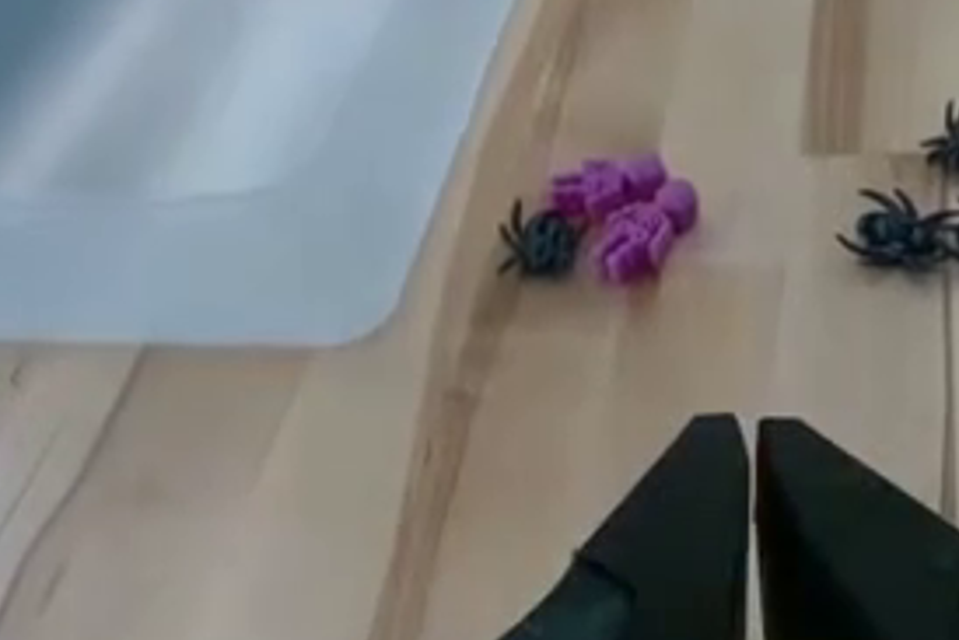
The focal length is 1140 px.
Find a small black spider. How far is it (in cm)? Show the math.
Location: (897, 236)
Opposite edges: (859, 218), (944, 250)
Apparent size = sqrt((944 - 859)**2 + (250 - 218)**2) = 91 px
Actual size ~ 2.4 cm
Depth = focal length * actual size / apparent size = 1140 * 2.4 / 91 = 30.1 cm
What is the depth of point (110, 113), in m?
0.412
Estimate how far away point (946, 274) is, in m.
0.299
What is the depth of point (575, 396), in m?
0.293
